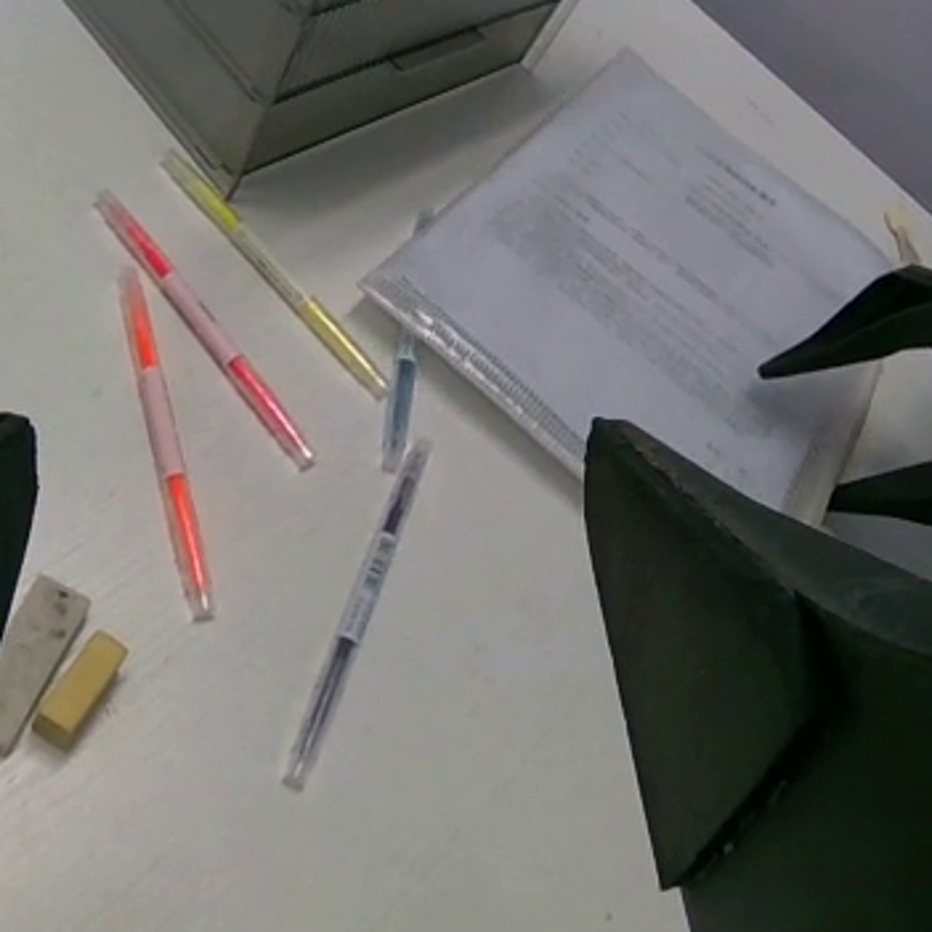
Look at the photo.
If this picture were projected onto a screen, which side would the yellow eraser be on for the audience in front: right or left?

left

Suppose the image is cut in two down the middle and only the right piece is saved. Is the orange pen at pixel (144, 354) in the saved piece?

no

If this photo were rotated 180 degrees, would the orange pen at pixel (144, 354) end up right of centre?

yes

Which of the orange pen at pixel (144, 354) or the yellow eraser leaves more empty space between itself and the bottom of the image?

the orange pen

